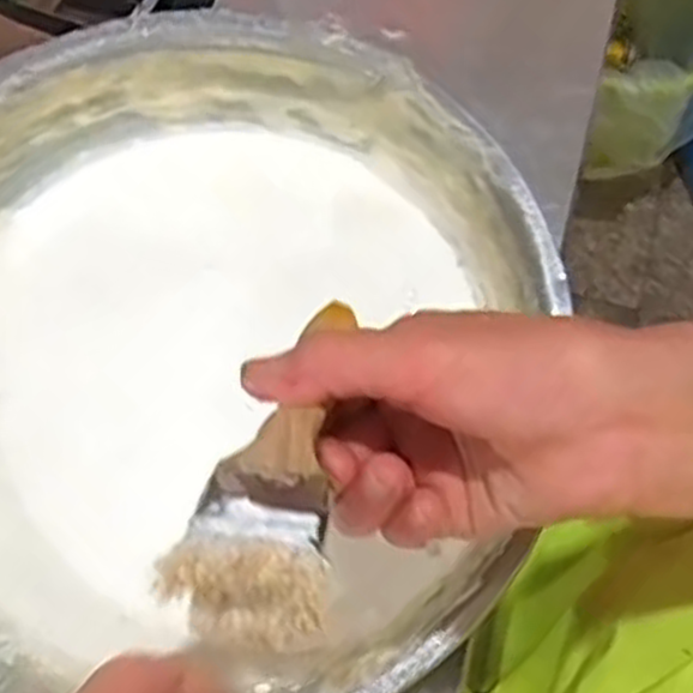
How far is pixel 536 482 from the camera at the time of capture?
285 mm

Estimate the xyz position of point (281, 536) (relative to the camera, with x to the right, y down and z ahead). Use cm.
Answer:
(-1.6, 4.7, 23.9)

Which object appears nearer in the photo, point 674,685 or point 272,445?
point 272,445

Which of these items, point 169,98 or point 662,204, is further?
point 662,204

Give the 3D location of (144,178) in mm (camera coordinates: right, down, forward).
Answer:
(-108, -90, 509)

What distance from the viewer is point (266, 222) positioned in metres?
0.50

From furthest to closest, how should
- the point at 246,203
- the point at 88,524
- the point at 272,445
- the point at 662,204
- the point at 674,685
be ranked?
the point at 662,204 > the point at 246,203 > the point at 88,524 > the point at 674,685 > the point at 272,445

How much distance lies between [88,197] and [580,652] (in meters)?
0.33

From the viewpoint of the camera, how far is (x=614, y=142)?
1.13m

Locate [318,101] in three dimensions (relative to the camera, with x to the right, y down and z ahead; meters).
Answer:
(-0.014, -0.125, 0.486)

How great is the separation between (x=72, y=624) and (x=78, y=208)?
0.21m

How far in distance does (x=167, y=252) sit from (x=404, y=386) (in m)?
0.26

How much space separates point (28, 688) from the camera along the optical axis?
0.38 metres

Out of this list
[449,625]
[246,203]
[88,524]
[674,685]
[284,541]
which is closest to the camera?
[284,541]

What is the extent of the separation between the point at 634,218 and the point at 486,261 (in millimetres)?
890

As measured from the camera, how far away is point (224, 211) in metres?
0.50

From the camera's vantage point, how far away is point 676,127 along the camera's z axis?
106.2 centimetres

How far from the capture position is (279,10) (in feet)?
1.91

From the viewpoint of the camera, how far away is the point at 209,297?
501 millimetres

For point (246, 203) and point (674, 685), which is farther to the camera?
point (246, 203)

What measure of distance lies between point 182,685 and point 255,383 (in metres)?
0.10

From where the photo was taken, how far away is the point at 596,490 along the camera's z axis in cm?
28.0

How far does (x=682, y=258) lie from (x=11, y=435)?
1006mm
